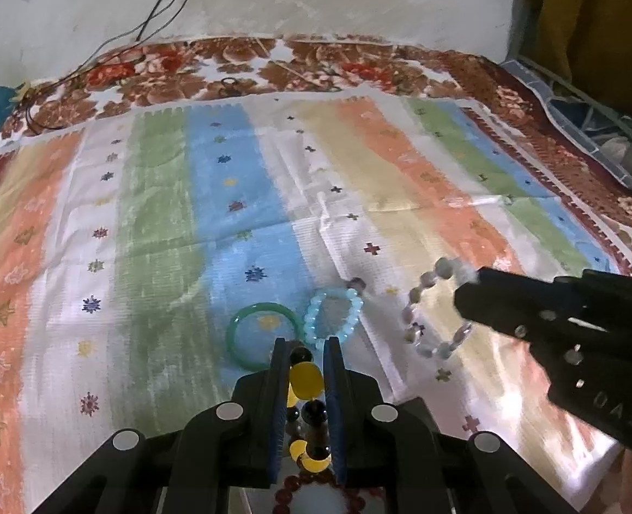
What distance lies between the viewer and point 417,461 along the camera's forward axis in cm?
6.0

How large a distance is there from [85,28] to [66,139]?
16.23 inches

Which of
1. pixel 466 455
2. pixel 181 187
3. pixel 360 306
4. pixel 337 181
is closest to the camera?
pixel 466 455

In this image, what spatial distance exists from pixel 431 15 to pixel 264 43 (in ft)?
1.949

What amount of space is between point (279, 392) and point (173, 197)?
1.341 ft

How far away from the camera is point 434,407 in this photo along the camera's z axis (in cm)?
27.7

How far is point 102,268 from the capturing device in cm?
33.7

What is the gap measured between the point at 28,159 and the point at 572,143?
152.6 cm

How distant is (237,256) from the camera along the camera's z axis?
0.375 m

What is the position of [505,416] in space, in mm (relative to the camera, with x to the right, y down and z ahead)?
(192, 158, 270)

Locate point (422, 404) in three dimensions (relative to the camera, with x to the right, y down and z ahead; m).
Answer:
(0.079, 0.107, 0.219)

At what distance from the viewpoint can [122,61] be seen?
0.689 meters

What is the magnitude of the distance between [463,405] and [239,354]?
219mm

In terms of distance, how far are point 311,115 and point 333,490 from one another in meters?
0.626

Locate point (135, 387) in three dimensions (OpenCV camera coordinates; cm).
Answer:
(-16.1, 11.6, 25.2)

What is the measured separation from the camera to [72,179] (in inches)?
16.82

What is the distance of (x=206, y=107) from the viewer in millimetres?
622

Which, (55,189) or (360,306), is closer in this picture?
(360,306)

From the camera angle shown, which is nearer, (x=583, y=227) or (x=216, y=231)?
(x=216, y=231)

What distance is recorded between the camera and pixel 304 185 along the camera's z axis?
1.547 ft

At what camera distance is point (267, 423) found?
7.3 centimetres

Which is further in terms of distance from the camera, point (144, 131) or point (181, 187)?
point (144, 131)

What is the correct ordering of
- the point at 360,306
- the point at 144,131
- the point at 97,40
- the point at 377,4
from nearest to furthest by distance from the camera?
the point at 360,306 → the point at 144,131 → the point at 97,40 → the point at 377,4
